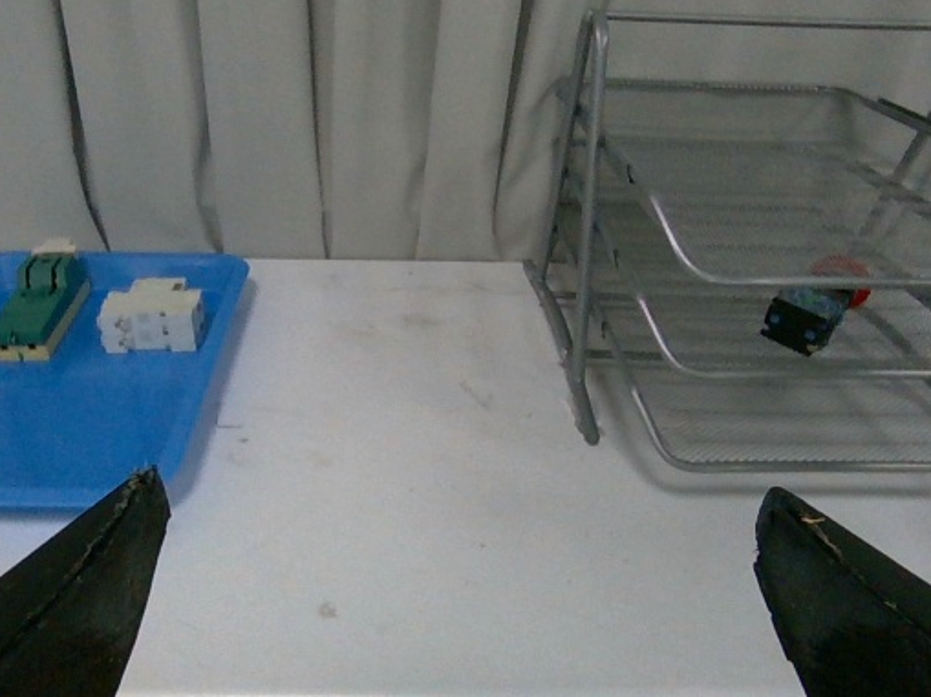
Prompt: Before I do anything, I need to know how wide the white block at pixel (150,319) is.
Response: Roughly 8.3 cm.

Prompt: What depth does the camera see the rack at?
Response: Roughly 52.6 cm.

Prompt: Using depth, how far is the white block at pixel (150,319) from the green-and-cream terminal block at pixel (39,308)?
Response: Roughly 9.9 cm.

